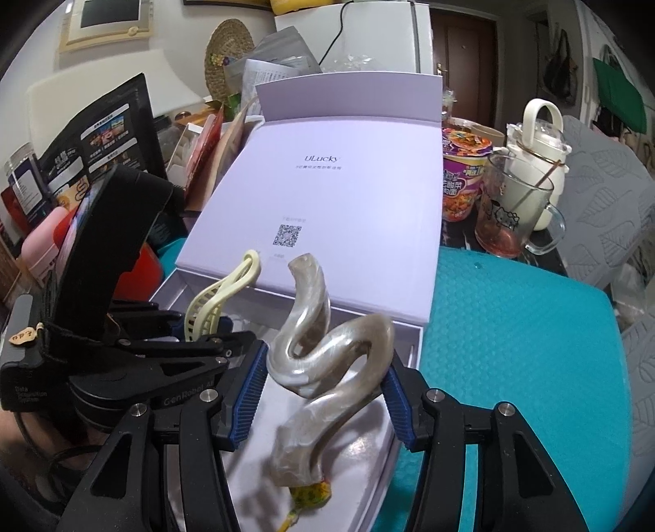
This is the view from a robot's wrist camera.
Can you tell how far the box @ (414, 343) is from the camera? Looks like 149mm.
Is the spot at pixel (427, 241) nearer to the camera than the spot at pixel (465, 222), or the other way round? The closer one is the spot at pixel (427, 241).
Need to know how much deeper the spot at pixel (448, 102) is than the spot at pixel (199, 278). Around 220mm deeper.
